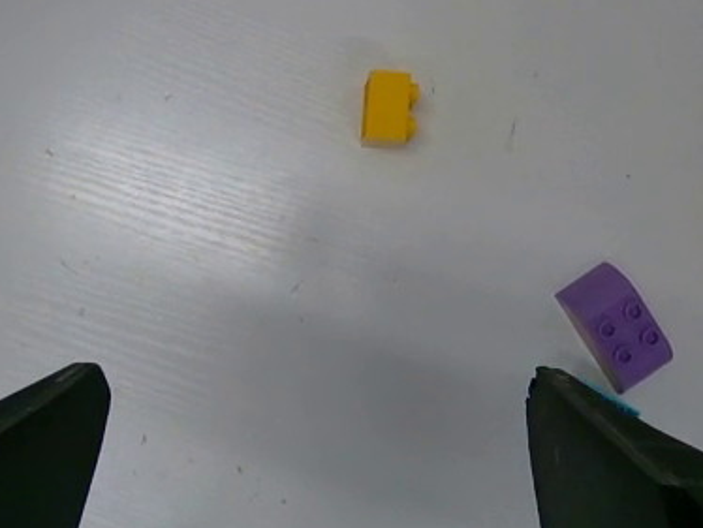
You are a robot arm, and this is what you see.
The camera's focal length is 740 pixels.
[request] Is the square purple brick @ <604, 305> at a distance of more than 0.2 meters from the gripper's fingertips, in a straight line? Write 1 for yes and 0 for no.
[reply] 1
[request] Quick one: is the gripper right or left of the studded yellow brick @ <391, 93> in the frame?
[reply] Left
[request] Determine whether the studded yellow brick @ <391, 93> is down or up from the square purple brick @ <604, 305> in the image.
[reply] Up
